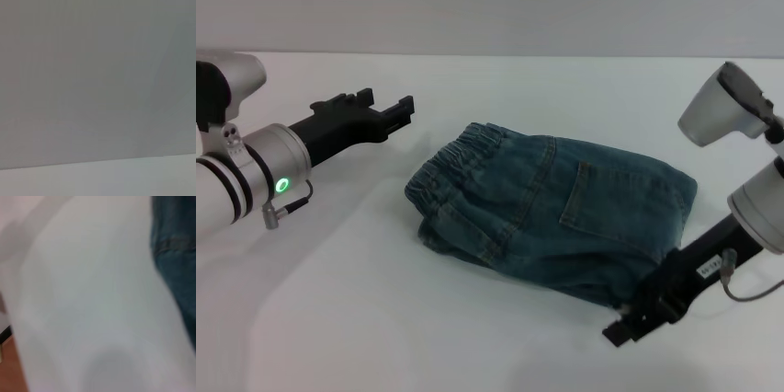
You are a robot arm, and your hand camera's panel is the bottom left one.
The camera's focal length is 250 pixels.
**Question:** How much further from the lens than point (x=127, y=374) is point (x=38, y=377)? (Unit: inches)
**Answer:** 2.5

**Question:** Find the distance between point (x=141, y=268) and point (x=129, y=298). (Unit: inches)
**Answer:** 1.5

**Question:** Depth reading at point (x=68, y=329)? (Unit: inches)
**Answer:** 12.2

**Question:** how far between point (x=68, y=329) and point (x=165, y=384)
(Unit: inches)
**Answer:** 5.4

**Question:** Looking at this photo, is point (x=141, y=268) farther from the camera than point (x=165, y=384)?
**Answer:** yes

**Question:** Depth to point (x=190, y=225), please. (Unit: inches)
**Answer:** 10.6

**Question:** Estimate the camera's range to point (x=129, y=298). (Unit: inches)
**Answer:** 10.9

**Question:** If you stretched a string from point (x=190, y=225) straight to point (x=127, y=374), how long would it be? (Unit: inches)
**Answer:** 6.8

